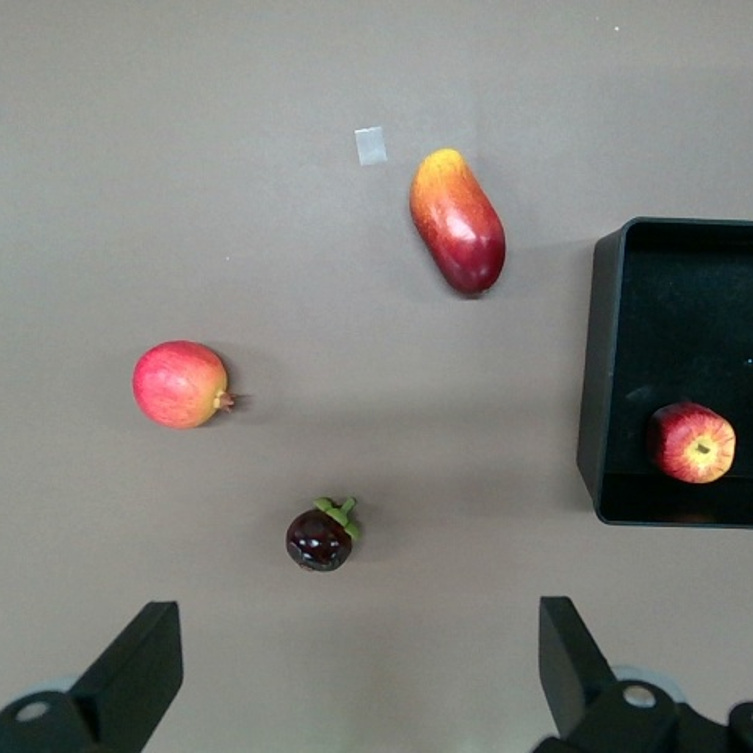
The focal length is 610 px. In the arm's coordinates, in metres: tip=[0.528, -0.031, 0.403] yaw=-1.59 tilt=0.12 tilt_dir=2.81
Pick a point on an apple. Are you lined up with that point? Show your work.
Apple: at (691, 443)
Spot straight below the gripper: (406, 363)
Offset right in the image ≈ 0.241 m
Offset up in the image ≈ -0.061 m
Image right, in the arm's axes = (cos(yaw), sin(yaw)) = (cos(-1.59), sin(-1.59)) = (-0.019, -1.000)
Image up, in the arm's axes = (-sin(yaw), cos(yaw)) = (1.000, -0.019)
Move = offset right × image right + offset up × image up = 0.241 × (-0.019, -1.000) + (-0.061) × (1.000, -0.019) = (-0.066, -0.240) m
New position = tip + move = (0.528, -0.031) + (-0.066, -0.240) = (0.462, -0.271) m
Length of the move = √((-0.066)² + (-0.240)²) = 0.249 m
Lined up (within 0.02 m)? 0.249 ≥ 0.02, so no
